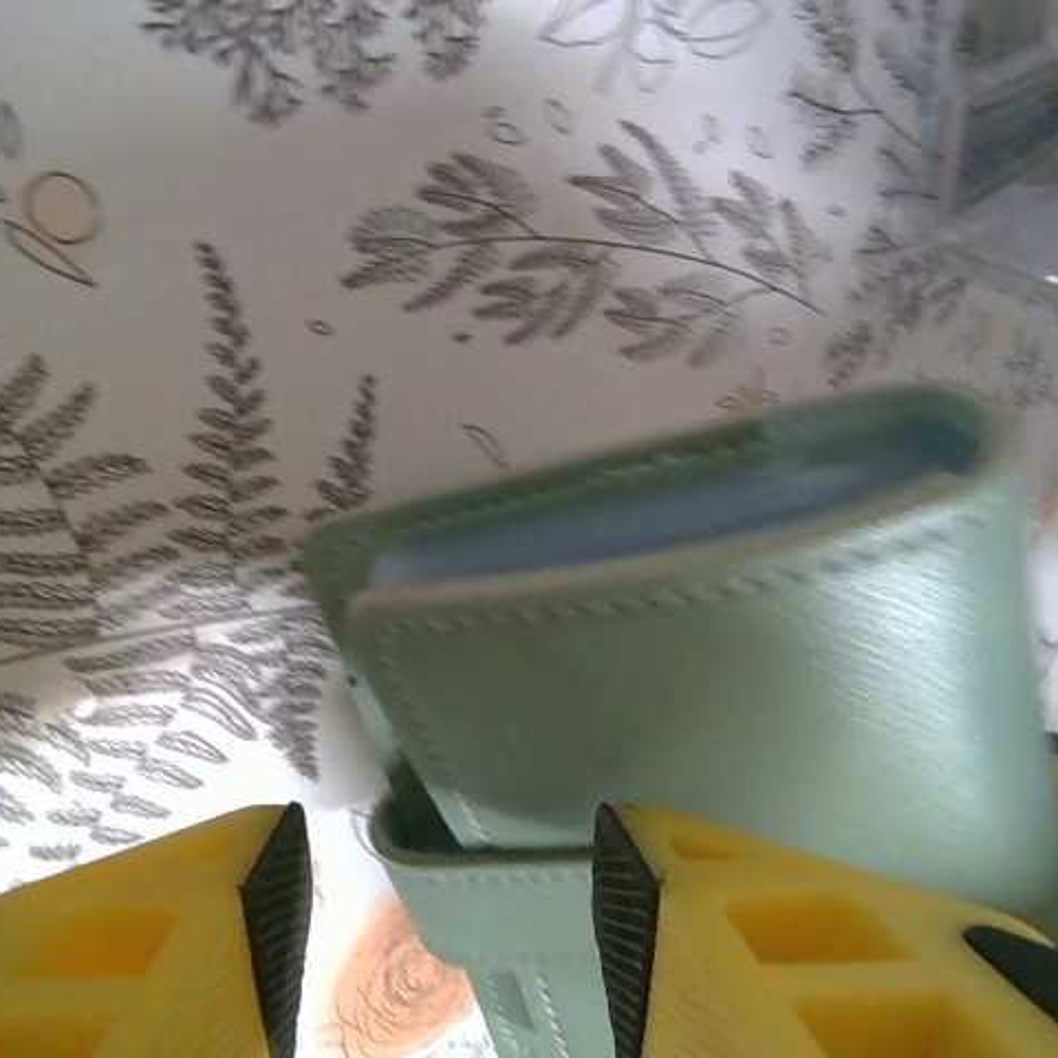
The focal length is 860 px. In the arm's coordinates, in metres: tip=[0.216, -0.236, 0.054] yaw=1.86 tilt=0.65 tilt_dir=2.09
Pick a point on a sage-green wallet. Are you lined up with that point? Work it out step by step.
Sage-green wallet: pixel (752, 622)
Going straight down, the gripper lands at: (424, 821)
Gap right in the image: about 0.015 m
Gap up in the image: about 0.031 m
Image right, in the arm's axes = (cos(yaw), sin(yaw)) = (cos(1.86), sin(1.86)) = (-0.285, 0.958)
Image up, in the arm's axes = (-sin(yaw), cos(yaw)) = (-0.958, -0.285)
Move = gap right * image right + gap up * image up = 0.015 * (-0.285, 0.958) + 0.031 * (-0.958, -0.285) = (-0.034, 0.006) m
Target = tip + move = (0.216, -0.236) + (-0.034, 0.006) = (0.182, -0.230) m
Length of the move = sqrt((-0.034)^2 + 0.006^2) = 0.035 m
Lined up (within 0.02 m)? 0.035 >= 0.02, so no
